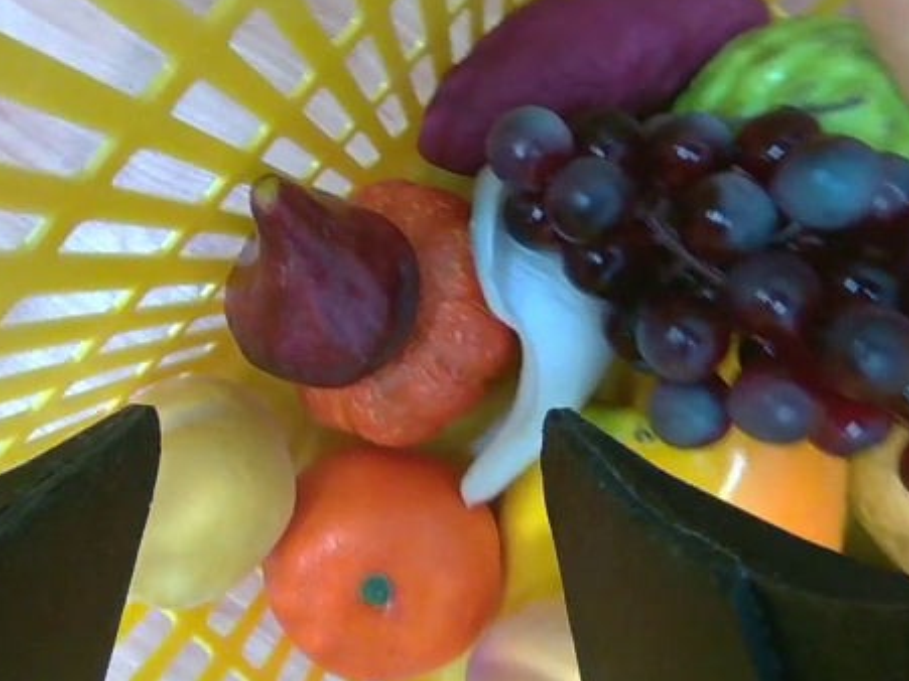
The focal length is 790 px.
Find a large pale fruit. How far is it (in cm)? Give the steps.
Location: (228, 486)
Edges: (212, 598), (217, 378)
Apparent size = √((217 − 212)² + (598 − 378)²) = 220 px
Actual size ≈ 6.3 cm
Depth = focal length × actual size ÷ apparent size = 790 × 6.3 ÷ 220 = 22.6 cm
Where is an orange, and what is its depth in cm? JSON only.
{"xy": [383, 573], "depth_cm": 23.7}
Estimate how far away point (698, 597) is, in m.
0.077
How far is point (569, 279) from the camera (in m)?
0.206
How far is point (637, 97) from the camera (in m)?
0.227
